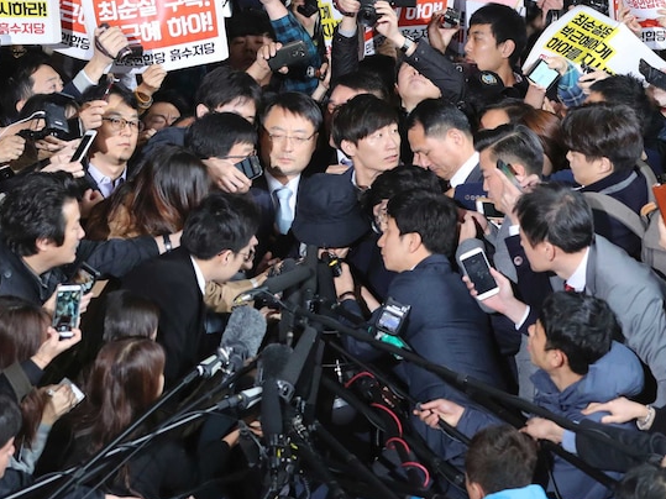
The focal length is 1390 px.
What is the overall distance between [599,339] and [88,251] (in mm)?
2033

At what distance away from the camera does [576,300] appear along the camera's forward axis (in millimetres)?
4290

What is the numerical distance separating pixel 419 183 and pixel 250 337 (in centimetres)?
167

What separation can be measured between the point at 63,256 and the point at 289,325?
1.64 meters

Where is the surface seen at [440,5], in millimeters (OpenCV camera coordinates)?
(590, -1339, 7604)

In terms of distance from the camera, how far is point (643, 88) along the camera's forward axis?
6360 mm

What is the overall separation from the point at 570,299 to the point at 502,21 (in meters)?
3.32

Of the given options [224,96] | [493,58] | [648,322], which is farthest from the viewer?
[493,58]

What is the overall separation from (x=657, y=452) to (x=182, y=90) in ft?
13.9

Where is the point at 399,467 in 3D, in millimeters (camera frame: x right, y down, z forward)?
(221, 722, 4630)

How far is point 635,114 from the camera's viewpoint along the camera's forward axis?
542 cm

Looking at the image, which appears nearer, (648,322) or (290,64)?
(648,322)

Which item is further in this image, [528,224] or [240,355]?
[528,224]

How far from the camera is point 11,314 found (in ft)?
14.5

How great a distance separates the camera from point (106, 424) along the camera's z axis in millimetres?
4262

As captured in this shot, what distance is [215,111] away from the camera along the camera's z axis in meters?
5.91

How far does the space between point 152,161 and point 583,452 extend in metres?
2.19

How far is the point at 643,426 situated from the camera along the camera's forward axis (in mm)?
4355

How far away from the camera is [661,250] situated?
505 centimetres

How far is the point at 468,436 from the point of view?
4.48 metres

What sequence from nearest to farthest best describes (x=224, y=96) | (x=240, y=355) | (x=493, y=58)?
(x=240, y=355) < (x=224, y=96) < (x=493, y=58)

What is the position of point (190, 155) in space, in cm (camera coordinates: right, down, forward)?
(-55, -37, 542)
